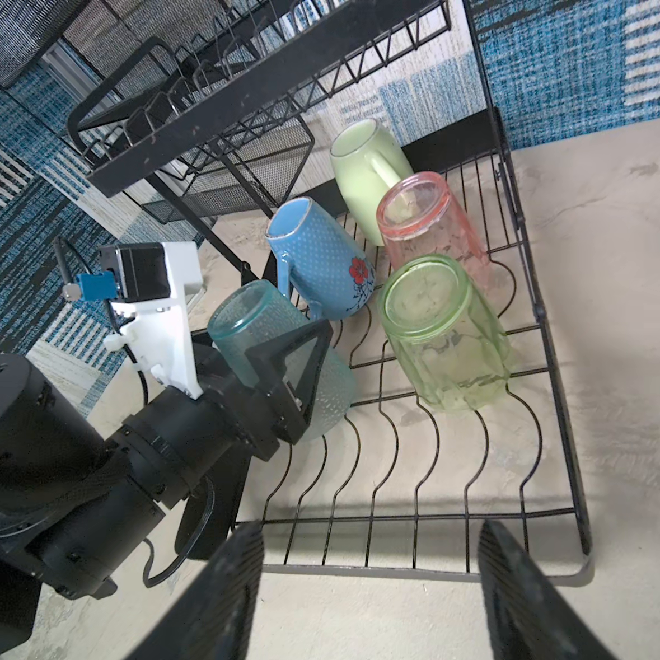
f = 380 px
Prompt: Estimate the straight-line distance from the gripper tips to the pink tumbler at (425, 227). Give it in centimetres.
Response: 24.0 centimetres

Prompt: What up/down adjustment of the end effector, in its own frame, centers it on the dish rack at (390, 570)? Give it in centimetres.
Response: 17.9 centimetres down

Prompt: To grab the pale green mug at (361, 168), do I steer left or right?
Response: left

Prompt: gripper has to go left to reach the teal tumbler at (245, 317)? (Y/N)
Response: Y

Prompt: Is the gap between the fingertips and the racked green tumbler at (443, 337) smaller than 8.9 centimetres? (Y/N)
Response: N

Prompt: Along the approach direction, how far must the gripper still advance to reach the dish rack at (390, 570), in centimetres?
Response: 11.1 centimetres

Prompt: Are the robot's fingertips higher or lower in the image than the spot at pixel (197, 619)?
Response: higher

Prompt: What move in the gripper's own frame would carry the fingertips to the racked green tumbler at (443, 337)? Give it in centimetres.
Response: 4.5 centimetres right, 2.1 centimetres down and 15.0 centimetres forward

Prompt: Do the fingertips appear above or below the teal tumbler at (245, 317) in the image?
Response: below

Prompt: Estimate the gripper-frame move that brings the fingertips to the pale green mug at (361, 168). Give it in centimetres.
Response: 1.0 centimetres left, 5.6 centimetres up and 34.0 centimetres forward

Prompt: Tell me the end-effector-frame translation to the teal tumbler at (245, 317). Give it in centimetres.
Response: 8.8 centimetres left, 2.1 centimetres down and 17.7 centimetres forward

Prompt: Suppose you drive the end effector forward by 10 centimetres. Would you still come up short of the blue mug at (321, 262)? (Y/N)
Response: Y

